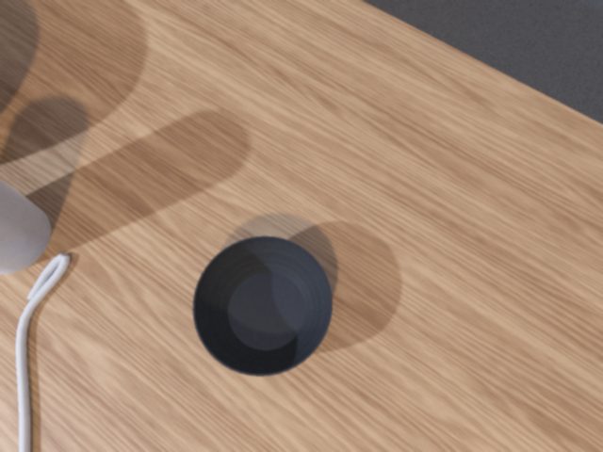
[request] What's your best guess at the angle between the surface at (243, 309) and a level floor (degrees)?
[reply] 0
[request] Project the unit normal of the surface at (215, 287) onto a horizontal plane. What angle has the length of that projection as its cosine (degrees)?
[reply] 30
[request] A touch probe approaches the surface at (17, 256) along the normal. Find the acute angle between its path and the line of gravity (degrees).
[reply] 87
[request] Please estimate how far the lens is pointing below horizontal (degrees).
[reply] 70
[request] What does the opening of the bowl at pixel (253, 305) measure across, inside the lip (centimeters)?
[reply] 9.8
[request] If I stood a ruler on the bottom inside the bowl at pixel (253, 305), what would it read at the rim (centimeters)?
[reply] 3.7
